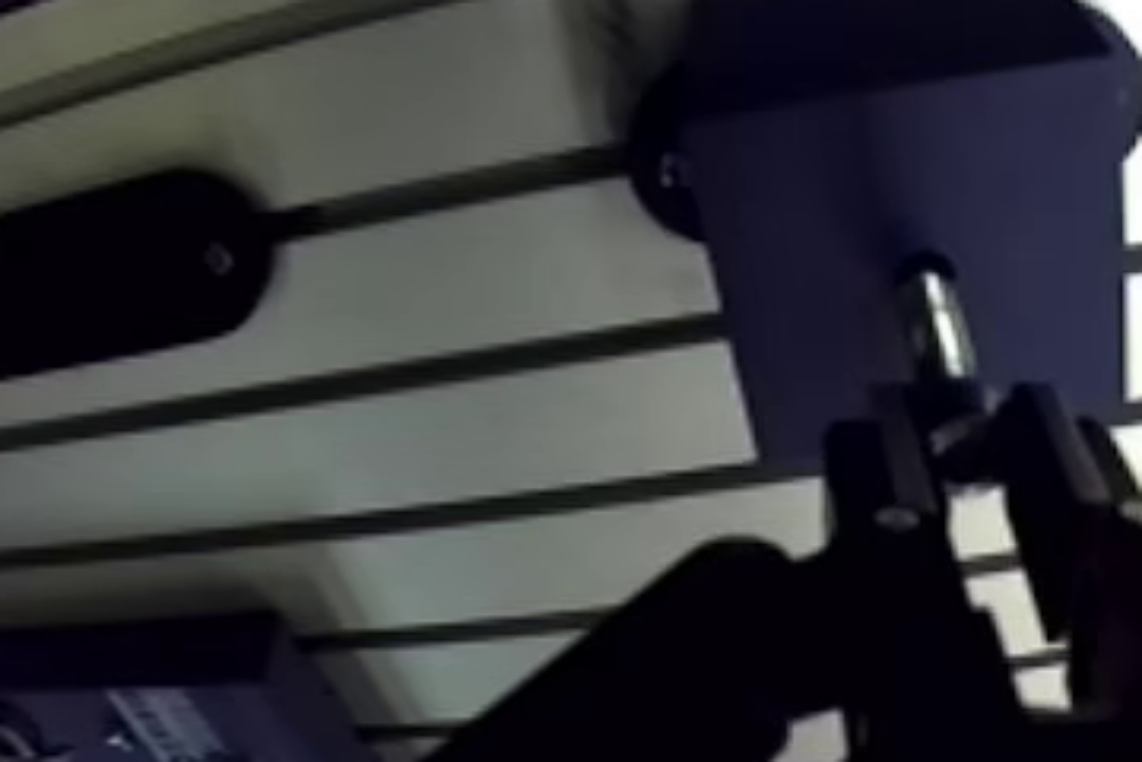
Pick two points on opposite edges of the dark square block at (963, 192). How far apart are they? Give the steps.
Real size ~ 7.6 cm
Opposite edges: (692, 238), (1124, 166)
Size in pixels = sqrt((1124 - 692)**2 + (238 - 166)**2) = 438 px
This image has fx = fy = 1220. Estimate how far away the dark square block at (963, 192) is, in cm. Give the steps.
Depth = focal length * real size / size in pixels = 1220 * 7.6 / 438 = 21.2 cm
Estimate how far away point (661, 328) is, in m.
0.32
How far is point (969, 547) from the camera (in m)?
0.35
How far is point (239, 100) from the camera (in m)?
0.27
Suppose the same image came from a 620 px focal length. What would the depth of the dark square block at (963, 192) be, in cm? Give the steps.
Depth = focal length * real size / size in pixels = 620 * 7.6 / 438 = 10.8 cm
